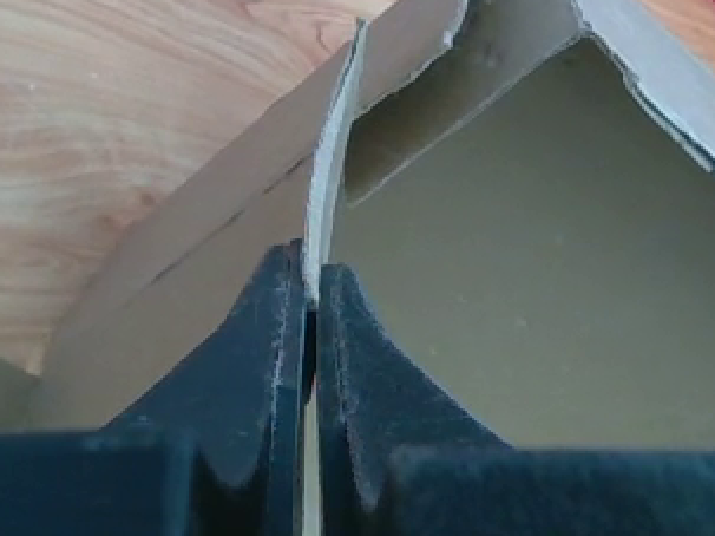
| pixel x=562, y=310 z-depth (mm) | 322 |
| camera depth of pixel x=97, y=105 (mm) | 323 |
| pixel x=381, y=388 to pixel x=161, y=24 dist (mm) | 293 |
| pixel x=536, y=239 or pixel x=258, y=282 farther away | pixel x=536, y=239 |
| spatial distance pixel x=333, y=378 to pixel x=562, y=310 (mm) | 239 |
